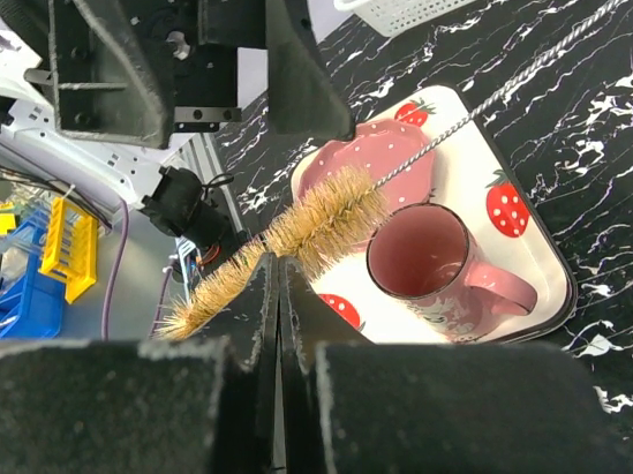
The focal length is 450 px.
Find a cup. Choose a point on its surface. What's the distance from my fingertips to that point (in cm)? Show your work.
Where the fingertips would meet: pixel (278, 261), depth ≈ 14.9 cm
Cup: pixel (426, 261), depth ≈ 41.3 cm
Ahead = object depth - fingertip depth = 41.3 - 14.9 = 26.4 cm
Right of the fingertips ≈ 13.2 cm
Down from the fingertips ≈ 3.5 cm
Straight-line distance = √(ahead² + right² + down²) = √(26.4² + 13.2² + 3.5²) = 29.7 cm
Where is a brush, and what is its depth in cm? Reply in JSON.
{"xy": [337, 215], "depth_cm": 14.5}
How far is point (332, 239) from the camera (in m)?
0.145
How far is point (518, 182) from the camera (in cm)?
45.9
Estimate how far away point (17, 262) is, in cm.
94.9
